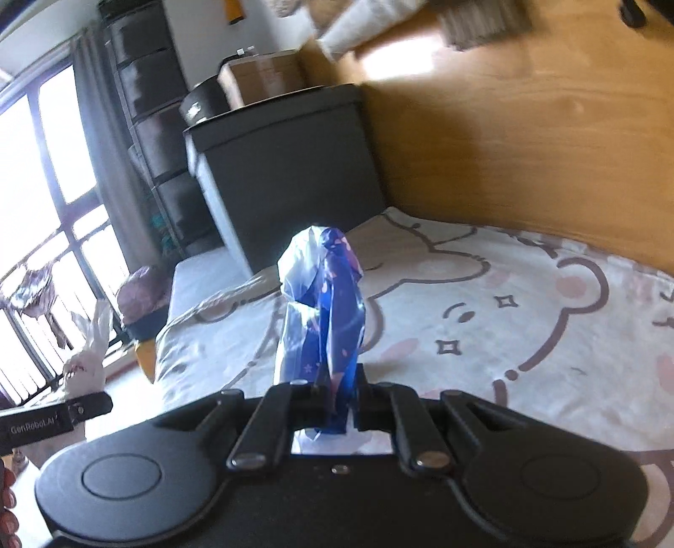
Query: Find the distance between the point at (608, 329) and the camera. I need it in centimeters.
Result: 24
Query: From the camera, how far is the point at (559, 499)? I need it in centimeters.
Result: 4
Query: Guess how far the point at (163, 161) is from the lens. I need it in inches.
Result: 41
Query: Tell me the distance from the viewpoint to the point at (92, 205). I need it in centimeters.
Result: 141
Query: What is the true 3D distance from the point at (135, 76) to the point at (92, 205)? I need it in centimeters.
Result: 95
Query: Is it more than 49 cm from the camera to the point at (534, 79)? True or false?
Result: false
